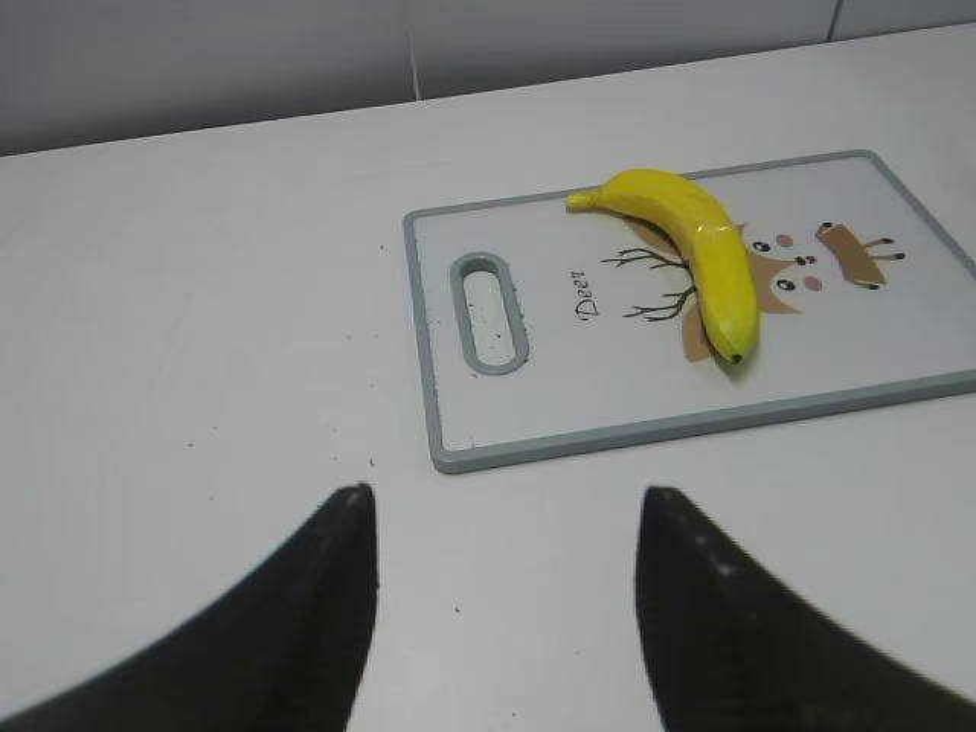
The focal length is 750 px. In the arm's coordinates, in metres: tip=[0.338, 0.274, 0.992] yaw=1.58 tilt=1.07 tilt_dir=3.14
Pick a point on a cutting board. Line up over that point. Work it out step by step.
Cutting board: pixel (443, 368)
Where the gripper would land: below the image
Gap right in the image ≈ -0.030 m
Gap up in the image ≈ 0.238 m
Image right, in the arm's axes = (cos(yaw), sin(yaw)) = (cos(1.58), sin(1.58)) = (-0.009, 1.000)
Image up, in the arm's axes = (-sin(yaw), cos(yaw)) = (-1.000, -0.009)
Move = gap right · image right + gap up · image up = -0.030 · (-0.009, 1.000) + 0.238 · (-1.000, -0.009) = (-0.238, -0.032) m
New position = tip + move = (0.338, 0.274) + (-0.238, -0.032) = (0.100, 0.242) m
Length of the move = √((-0.238)² + (-0.032)²) = 0.240 m
Lined up before moving (within 0.02 m)? 0.240 ≥ 0.02, so no
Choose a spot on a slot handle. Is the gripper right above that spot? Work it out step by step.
Slot handle: pixel (491, 308)
Where the gripper would land: below the image
Gap right in the image ≈ 0.001 m
Gap up in the image ≈ 0.290 m
Image right, in the arm's axes = (cos(yaw), sin(yaw)) = (cos(1.58), sin(1.58)) = (-0.009, 1.000)
Image up, in the arm's axes = (-sin(yaw), cos(yaw)) = (-1.000, -0.009)
Move = gap right · image right + gap up · image up = 0.001 · (-0.009, 1.000) + 0.290 · (-1.000, -0.009) = (-0.290, -0.002) m
New position = tip + move = (0.338, 0.274) + (-0.290, -0.002) = (0.048, 0.272) m
Length of the move = √((-0.290)² + (-0.002)²) = 0.290 m
Lined up (within 0.02 m)? 0.290 ≥ 0.02, so no
